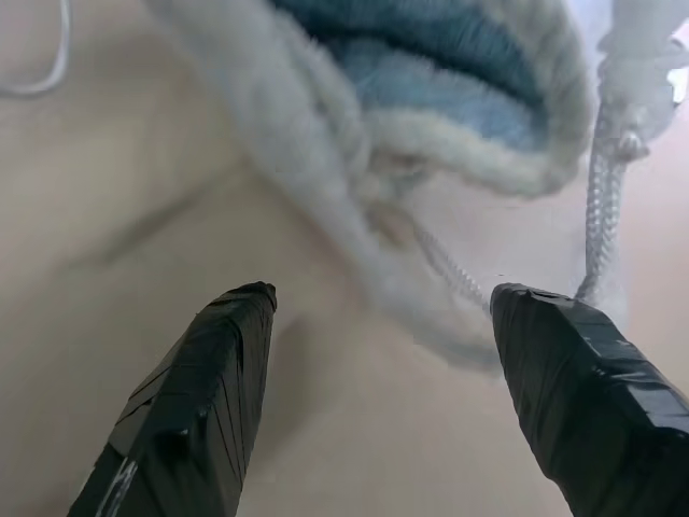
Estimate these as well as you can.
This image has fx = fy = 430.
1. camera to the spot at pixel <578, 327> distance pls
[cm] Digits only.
6.9
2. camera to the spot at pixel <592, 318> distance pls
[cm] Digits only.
7.2
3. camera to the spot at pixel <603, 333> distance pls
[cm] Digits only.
6.8
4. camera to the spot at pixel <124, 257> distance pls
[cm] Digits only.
12.7
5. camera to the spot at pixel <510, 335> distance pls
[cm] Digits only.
9.0
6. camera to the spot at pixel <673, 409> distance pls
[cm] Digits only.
5.6
